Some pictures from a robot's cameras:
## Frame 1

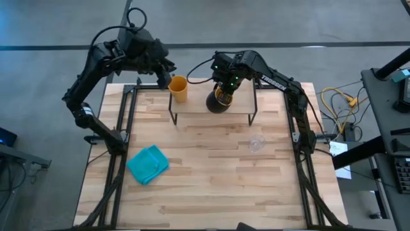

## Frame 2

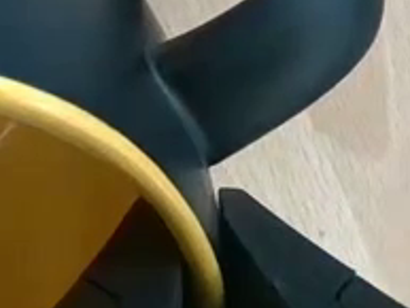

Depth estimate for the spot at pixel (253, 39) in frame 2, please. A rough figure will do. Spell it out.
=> Four inches.
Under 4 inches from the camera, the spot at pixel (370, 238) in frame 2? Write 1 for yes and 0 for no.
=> 0
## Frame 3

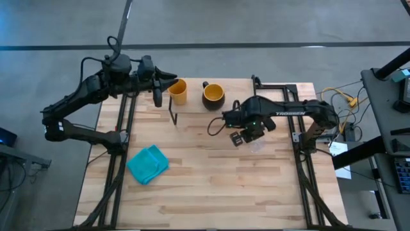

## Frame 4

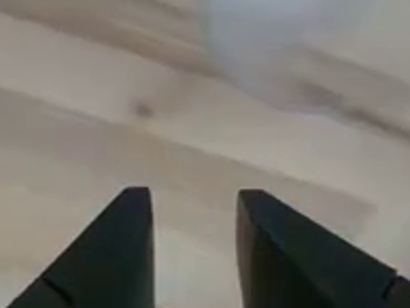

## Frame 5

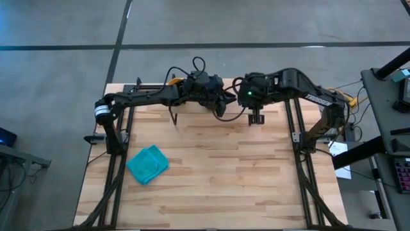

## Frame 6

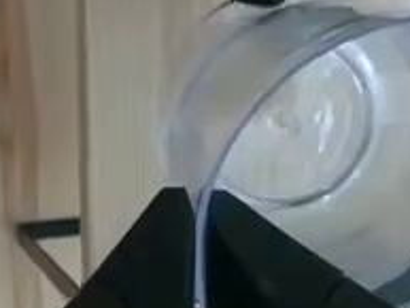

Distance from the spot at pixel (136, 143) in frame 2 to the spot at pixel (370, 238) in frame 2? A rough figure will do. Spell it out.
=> Six inches.
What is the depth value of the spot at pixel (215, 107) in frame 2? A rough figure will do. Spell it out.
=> Four inches.
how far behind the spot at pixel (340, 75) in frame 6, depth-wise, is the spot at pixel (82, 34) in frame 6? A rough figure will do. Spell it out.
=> Five inches.
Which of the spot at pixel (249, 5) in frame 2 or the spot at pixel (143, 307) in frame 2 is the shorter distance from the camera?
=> The spot at pixel (143, 307) in frame 2.
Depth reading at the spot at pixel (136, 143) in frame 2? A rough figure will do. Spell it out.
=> Three inches.
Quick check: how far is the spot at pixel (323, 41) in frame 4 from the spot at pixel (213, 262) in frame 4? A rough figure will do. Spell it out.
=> Five inches.
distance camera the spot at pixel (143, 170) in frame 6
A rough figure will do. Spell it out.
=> Eleven inches.
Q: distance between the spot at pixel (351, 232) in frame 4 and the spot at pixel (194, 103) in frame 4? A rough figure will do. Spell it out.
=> Four inches.
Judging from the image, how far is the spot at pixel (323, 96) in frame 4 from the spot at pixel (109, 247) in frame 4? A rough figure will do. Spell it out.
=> Nine inches.
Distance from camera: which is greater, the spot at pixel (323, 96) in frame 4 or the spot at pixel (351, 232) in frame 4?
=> The spot at pixel (351, 232) in frame 4.
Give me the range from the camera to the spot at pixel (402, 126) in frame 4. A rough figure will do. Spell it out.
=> Twelve inches.
